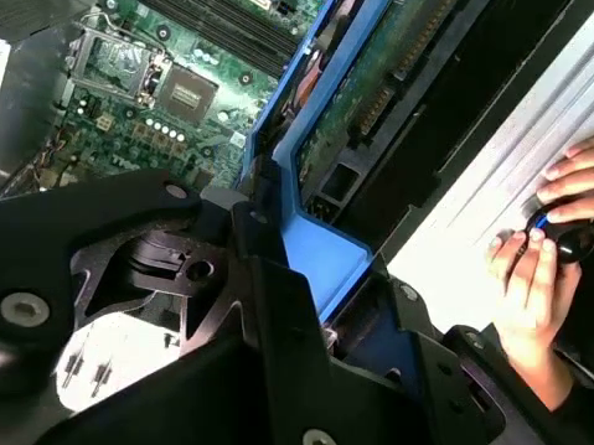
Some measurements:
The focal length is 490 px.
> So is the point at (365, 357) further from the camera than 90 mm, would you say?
Yes.
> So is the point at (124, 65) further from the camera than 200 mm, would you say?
Yes.
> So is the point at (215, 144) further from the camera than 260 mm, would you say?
Yes.
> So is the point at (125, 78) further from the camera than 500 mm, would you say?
No.
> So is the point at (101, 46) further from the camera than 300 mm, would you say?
Yes.
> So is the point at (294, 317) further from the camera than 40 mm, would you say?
Yes.
